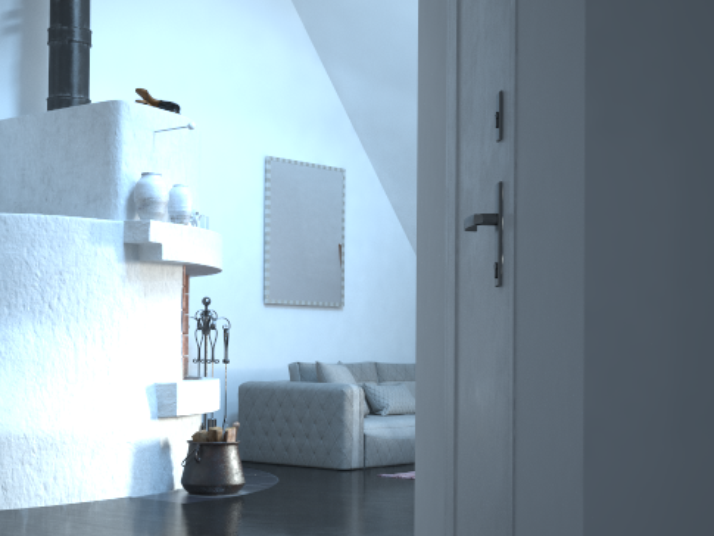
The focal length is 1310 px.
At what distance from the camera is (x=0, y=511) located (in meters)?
6.66

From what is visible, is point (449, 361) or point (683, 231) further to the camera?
point (449, 361)

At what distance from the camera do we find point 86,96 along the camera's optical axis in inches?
337

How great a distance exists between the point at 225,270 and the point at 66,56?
235 centimetres

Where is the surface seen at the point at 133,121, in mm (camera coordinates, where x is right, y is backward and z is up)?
(-1320, -7699, 862)

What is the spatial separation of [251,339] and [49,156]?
2869mm

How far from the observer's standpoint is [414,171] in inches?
448

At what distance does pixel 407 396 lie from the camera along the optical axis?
34.3ft

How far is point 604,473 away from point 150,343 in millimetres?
5975

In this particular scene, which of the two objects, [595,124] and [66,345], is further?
[66,345]

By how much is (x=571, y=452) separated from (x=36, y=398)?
211 inches

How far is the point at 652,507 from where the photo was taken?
75.1 inches

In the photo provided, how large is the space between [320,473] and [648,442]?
718cm

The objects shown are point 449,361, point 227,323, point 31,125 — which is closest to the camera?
point 449,361

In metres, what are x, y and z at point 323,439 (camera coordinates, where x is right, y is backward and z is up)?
(-0.24, -9.31, -1.23)

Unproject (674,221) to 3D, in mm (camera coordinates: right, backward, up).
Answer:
(461, -1914, 67)

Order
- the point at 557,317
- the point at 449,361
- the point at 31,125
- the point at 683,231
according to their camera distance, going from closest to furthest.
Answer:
the point at 683,231 → the point at 557,317 → the point at 449,361 → the point at 31,125

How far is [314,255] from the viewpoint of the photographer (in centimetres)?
1092

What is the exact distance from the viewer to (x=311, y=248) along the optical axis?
10898mm

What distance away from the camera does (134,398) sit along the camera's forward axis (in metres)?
7.54

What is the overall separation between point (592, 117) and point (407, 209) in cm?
973

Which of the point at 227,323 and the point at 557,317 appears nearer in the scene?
the point at 557,317

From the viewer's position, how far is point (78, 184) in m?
7.79
